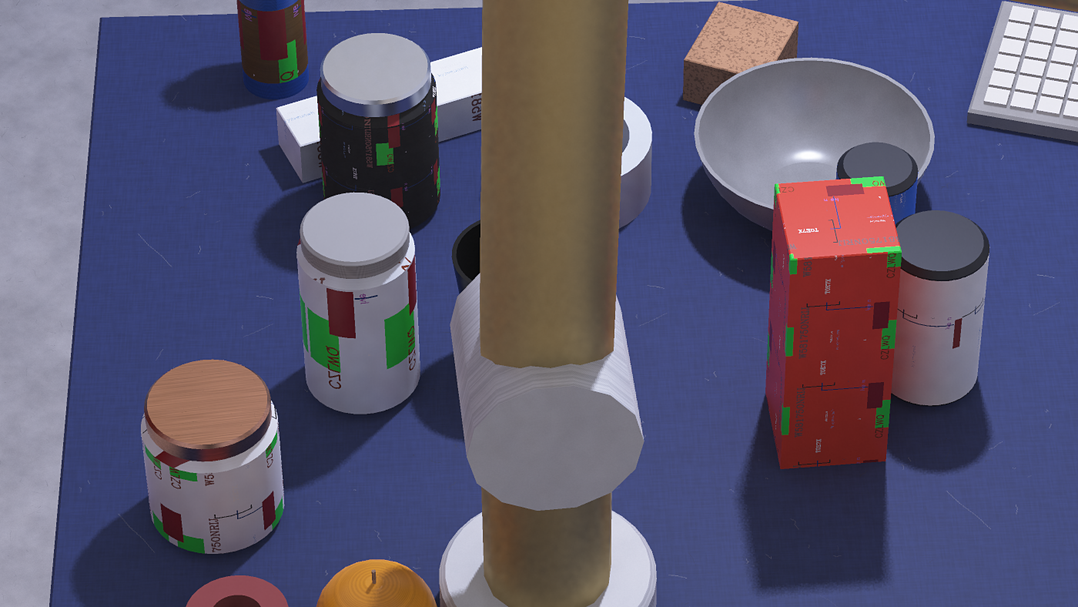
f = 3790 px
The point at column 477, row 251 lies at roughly 251 cm from the camera.
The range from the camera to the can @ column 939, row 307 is 244 cm.
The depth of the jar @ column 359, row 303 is 243 cm.
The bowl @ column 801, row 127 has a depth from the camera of 268 cm.
